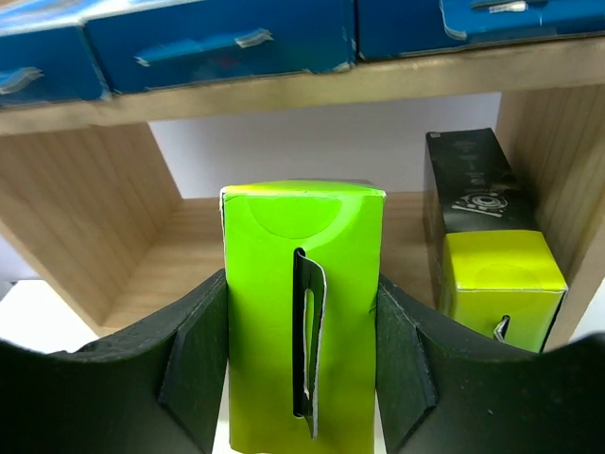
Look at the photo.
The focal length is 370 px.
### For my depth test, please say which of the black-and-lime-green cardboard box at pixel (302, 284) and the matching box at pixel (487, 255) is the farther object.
matching box

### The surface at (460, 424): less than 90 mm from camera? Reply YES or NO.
YES.

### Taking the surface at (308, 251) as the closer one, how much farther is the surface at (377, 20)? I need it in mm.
23

